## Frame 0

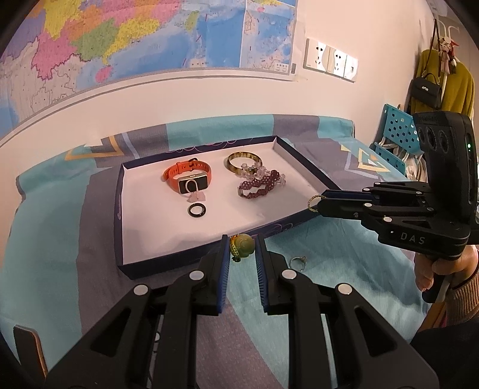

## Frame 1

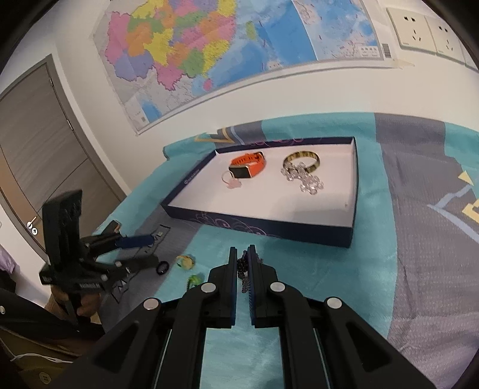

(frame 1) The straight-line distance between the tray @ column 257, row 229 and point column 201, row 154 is 395 millimetres.
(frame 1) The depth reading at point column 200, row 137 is 522 millimetres.
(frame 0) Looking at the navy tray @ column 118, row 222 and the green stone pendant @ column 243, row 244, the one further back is the navy tray.
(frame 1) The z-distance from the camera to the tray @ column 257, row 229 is 205 millimetres.
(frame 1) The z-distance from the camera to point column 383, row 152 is 217 millimetres.
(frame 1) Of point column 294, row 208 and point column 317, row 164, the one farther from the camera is point column 317, row 164.
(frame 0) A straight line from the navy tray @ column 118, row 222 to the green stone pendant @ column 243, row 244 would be 154 millimetres long.
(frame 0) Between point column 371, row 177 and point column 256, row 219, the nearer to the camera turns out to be point column 256, row 219.
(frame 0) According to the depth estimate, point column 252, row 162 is 329 millimetres from the camera.
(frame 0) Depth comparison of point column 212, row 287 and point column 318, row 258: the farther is point column 318, row 258.
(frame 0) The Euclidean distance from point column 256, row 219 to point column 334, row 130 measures 484 millimetres.
